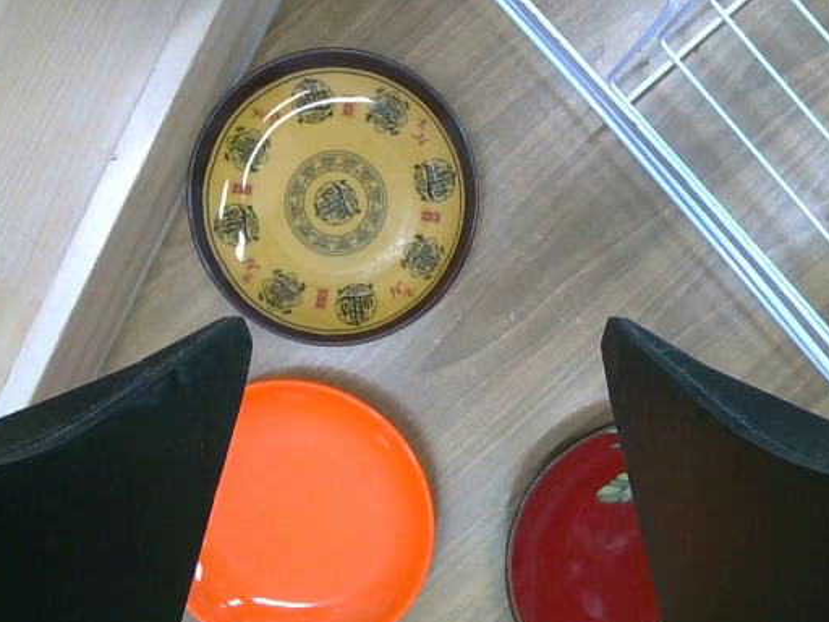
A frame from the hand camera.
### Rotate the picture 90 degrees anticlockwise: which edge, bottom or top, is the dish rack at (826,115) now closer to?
top

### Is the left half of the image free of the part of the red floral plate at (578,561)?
yes

